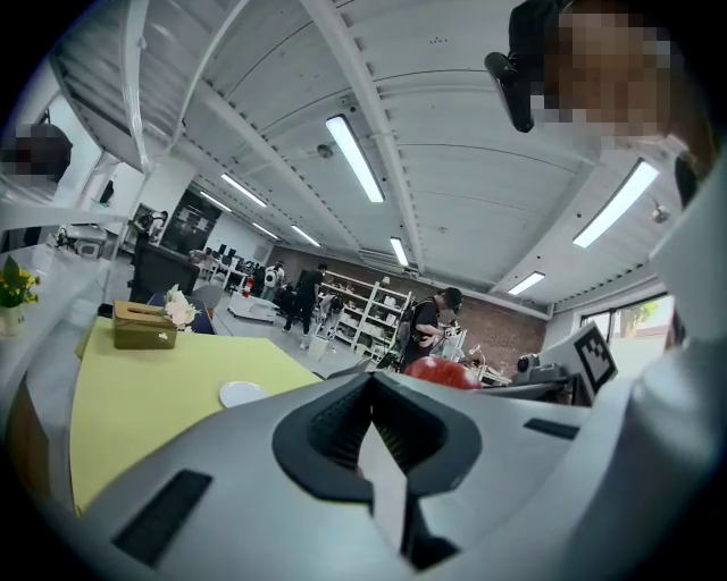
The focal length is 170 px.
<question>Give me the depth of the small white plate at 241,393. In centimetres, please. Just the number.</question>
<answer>39.6</answer>
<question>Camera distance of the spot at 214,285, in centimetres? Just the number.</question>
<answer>139.8</answer>
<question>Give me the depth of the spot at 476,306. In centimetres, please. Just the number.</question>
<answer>425.5</answer>
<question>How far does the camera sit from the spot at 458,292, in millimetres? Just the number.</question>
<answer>1638</answer>
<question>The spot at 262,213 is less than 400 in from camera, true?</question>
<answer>Yep</answer>
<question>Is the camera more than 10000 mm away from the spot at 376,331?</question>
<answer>Nope</answer>
